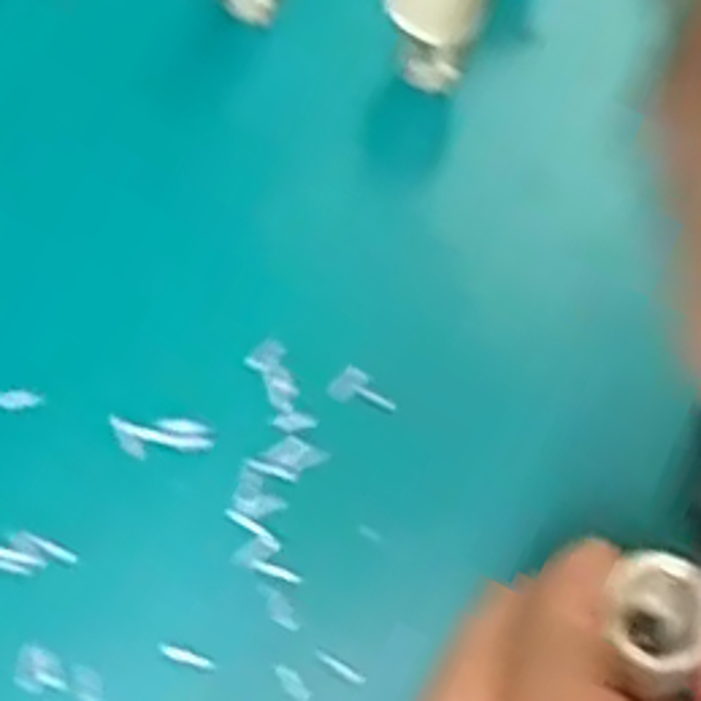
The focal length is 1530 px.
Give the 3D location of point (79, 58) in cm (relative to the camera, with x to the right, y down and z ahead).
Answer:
(-6.1, -6.6, 34.1)

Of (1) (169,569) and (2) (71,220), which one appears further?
(2) (71,220)

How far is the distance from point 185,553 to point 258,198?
3.17 inches

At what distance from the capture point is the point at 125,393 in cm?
30.8

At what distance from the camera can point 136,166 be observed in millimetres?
332

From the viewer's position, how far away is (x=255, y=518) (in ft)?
0.97

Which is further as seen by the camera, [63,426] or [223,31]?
[223,31]

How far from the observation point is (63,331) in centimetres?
31.3

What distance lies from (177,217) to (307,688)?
10.4 centimetres

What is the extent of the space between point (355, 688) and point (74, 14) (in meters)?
0.16

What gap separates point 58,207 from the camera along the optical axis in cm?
32.7

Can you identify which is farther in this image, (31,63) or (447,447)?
(31,63)

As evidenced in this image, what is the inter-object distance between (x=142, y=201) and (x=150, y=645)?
3.78 inches

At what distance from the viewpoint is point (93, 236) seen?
0.33 meters

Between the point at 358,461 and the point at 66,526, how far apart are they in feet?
0.19

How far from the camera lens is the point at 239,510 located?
29.7 cm

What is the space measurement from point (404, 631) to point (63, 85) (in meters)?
0.14

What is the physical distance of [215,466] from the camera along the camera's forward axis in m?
0.30

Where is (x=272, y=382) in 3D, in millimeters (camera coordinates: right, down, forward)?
(-16, 6, 308)

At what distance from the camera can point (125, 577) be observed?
0.29m

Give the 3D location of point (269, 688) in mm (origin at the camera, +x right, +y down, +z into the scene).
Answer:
(-15, 61, 284)
